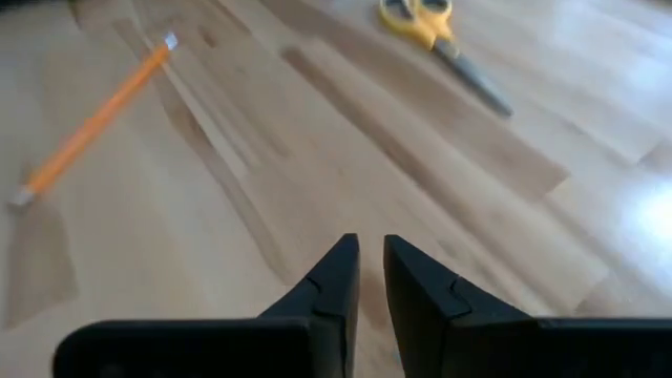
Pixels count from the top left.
- What's the camera's distance to the point at (14, 186), in meters? A rough figure will do. Just the number.
= 0.20
- Which is farther from the spot the photo was taken from, the point at (164, 79) or the point at (611, 198)?
= point at (164, 79)
- How far is it from the point at (34, 321) over to the point at (14, 186), in meters? A rough figure will do. Just the number.
= 0.10
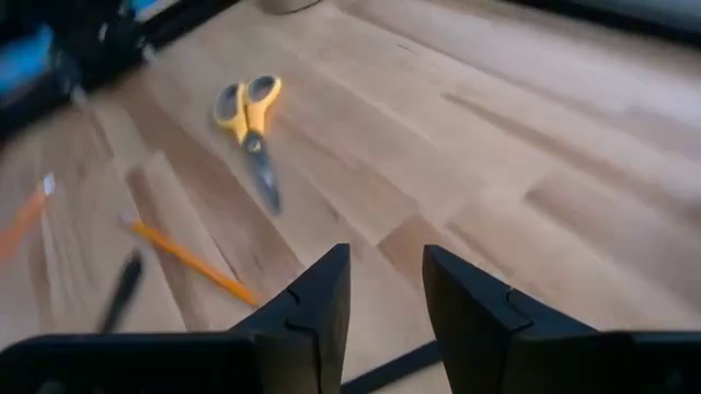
- What's the camera's distance to the point at (486, 203), in meters? A rough figure will do. Just the number.
= 0.24
- Which is farther from the spot the photo was taken from, the point at (257, 241) or the point at (104, 142)?
= point at (104, 142)
- How far is it from the point at (412, 173) over to the point at (599, 161), in meters? A rough figure will do. Just the number.
= 0.13
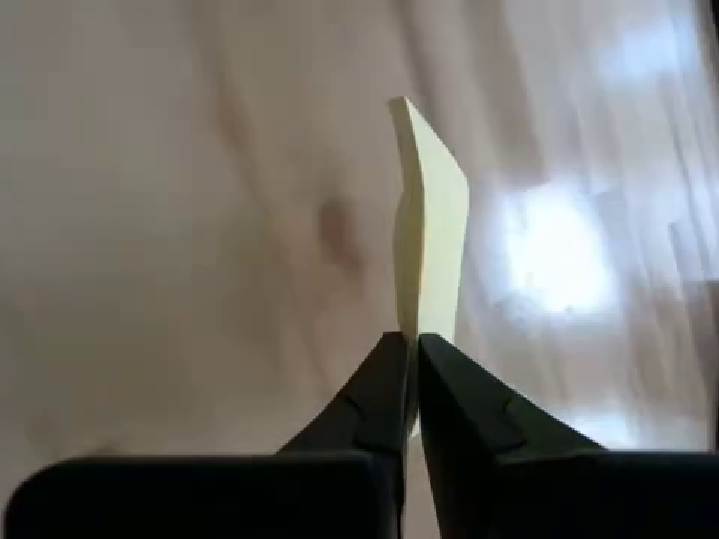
- What's the camera's distance to the point at (626, 142), in meters? A rough figure will do. Just the number.
= 0.34
- Which is farther from the spot the photo was taken from, the point at (616, 322) or the point at (255, 235)?
= point at (616, 322)
- How far is it from the point at (255, 235) over to the point at (534, 83), in meters? A rough figure will do. Just the number.
= 0.20
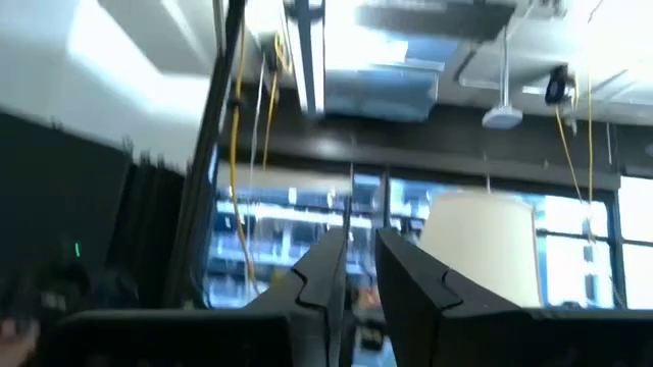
- What's the camera's distance to the point at (302, 129), in meters? A rough figure will do. Just the number.
= 3.47
- Which is farther from the spot the photo was taken from, the point at (60, 225) or the point at (508, 49)?
= point at (508, 49)
- How far is it from the point at (124, 141) over to the point at (60, 225), in meters? A rough figure will do. Just the number.
= 0.83
